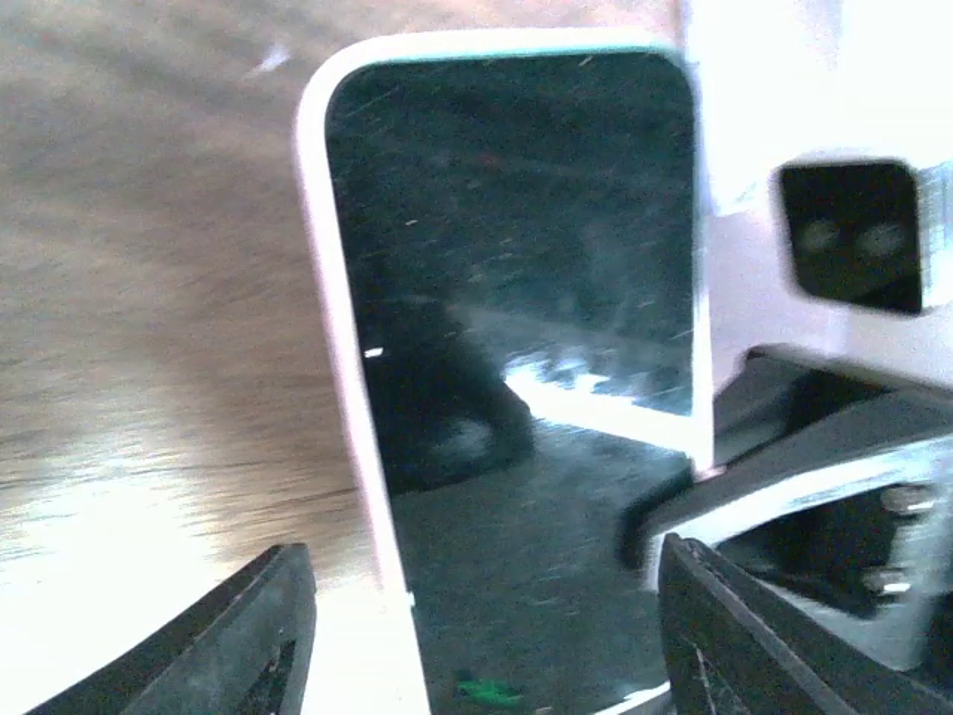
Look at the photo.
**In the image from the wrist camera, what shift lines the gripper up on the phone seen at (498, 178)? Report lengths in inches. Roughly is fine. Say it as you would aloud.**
Zero inches to the right; two inches up

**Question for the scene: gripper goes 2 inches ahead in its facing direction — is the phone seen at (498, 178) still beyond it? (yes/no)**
No

